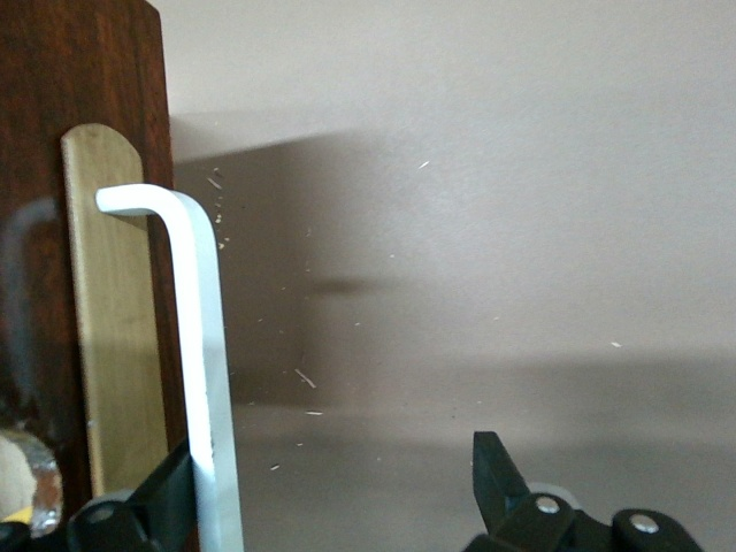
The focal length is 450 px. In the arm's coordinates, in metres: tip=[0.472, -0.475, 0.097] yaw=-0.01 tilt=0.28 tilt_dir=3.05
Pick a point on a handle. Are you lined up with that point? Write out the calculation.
Handle: pixel (207, 368)
Spot straight below the gripper: (403, 373)
Error right in the picture: about -0.026 m
Error up in the picture: about 0.040 m
Picture right, in the arm's axes = (cos(yaw), sin(yaw)) = (cos(-0.01), sin(-0.01)) = (1.000, -0.010)
Picture up, in the arm's axes = (-sin(yaw), cos(yaw)) = (0.010, 1.000)
Move = error right * picture right + error up * picture up = -0.026 * (1.000, -0.010) + 0.040 * (0.010, 1.000) = (-0.026, 0.040) m
Goal = tip + move = (0.472, -0.475) + (-0.026, 0.040) = (0.446, -0.435) m
Distance to move = sqrt((-0.026)^2 + 0.040^2) = 0.048 m
Lined up (within 0.02 m)? 0.048 >= 0.02, so no
